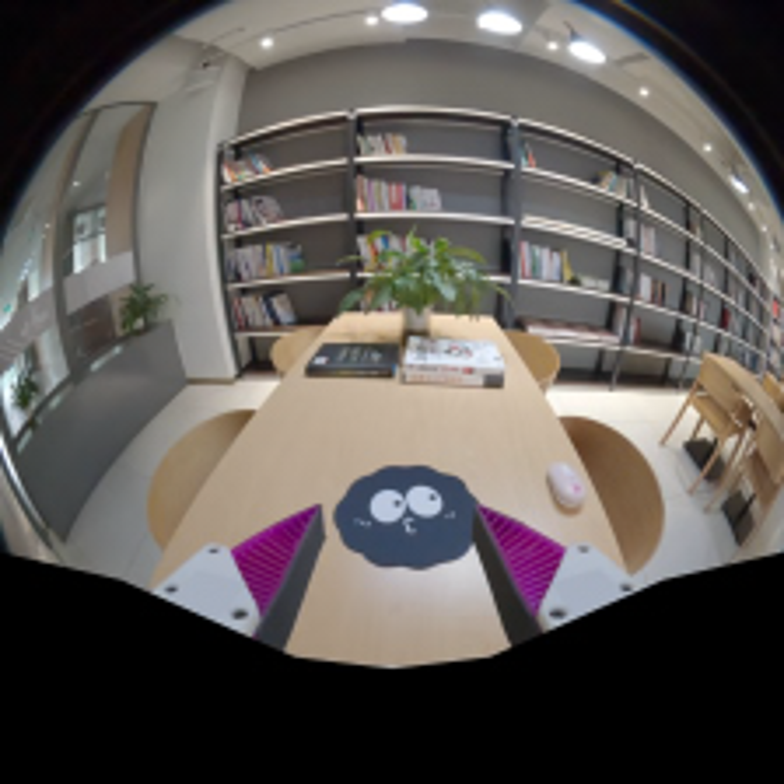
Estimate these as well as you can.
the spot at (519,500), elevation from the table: 0 cm.
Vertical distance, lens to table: 38 cm.
